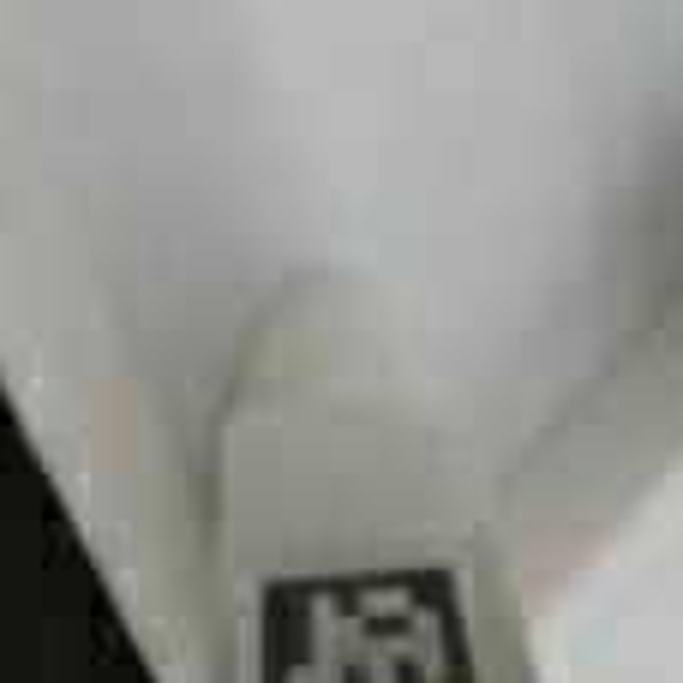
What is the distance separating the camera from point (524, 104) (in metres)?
0.14

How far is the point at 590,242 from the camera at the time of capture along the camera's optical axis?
15.0cm

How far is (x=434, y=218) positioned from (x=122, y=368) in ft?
0.16

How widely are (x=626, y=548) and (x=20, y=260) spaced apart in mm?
83

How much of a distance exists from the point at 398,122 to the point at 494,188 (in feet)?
0.05

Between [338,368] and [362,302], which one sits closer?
[338,368]

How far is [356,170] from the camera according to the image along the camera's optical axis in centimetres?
14.5

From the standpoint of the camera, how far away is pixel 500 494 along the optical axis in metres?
0.15

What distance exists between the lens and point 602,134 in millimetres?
147

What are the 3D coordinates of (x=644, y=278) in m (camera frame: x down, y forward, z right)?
(-0.006, 0.151, 0.048)

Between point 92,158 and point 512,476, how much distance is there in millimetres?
72

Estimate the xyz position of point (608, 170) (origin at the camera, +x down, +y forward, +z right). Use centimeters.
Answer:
(-1.5, 14.8, 4.1)

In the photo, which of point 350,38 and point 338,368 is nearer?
point 338,368

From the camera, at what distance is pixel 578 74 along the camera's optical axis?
0.475 feet

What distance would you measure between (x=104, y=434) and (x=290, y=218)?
36 millimetres

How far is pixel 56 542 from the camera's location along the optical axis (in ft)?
0.50

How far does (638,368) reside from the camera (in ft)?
0.49

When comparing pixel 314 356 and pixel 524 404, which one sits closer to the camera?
pixel 314 356

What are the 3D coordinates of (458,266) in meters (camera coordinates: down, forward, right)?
(-0.007, 0.149, 0.018)

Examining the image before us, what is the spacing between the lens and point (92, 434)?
121 millimetres

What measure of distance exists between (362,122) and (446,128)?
0.01m
